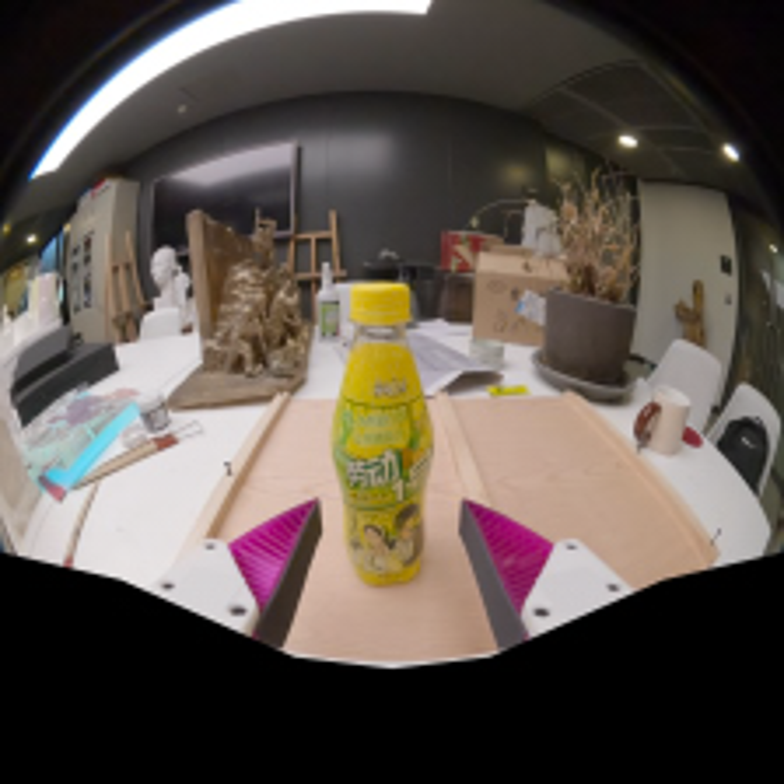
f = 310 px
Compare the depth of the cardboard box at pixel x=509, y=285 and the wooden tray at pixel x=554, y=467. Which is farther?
The farther one is the cardboard box.

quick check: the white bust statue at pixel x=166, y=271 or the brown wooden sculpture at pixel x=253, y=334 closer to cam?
The nearer one is the brown wooden sculpture.

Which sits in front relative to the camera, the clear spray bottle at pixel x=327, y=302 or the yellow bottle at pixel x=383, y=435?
The yellow bottle, I think.

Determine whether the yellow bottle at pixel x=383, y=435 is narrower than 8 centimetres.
yes

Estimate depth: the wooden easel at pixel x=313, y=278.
The camera is 229.6 centimetres from the wooden easel at pixel x=313, y=278.

